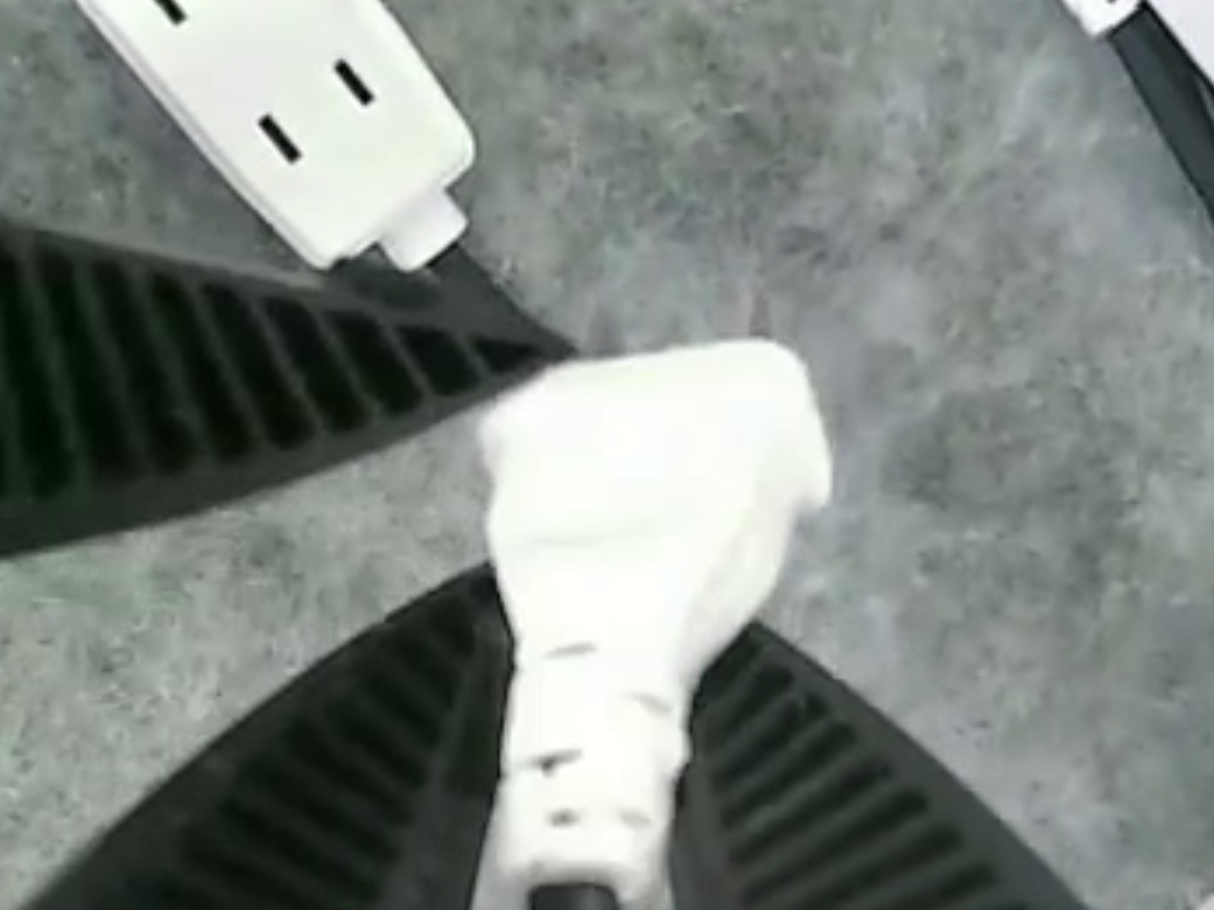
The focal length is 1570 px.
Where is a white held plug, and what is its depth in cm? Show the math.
Position in the image: (638, 498)
Edge pixels: (651, 354), (667, 843)
Apparent size = √((667 − 651)² + (843 − 354)²) = 489 px
Actual size ≈ 3.4 cm
Depth = focal length × actual size ÷ apparent size = 1570 × 3.4 ÷ 489 = 10.9 cm
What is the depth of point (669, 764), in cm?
11.0
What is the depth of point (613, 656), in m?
0.110
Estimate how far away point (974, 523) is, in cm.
23.7
